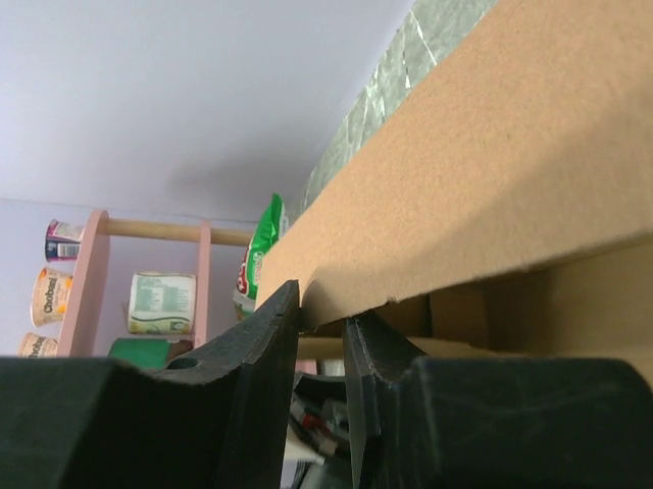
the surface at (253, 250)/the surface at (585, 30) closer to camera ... surface at (585, 30)
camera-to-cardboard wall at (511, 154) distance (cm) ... 8.1
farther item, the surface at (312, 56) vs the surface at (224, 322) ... surface at (224, 322)
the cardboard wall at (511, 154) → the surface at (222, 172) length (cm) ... 75.2
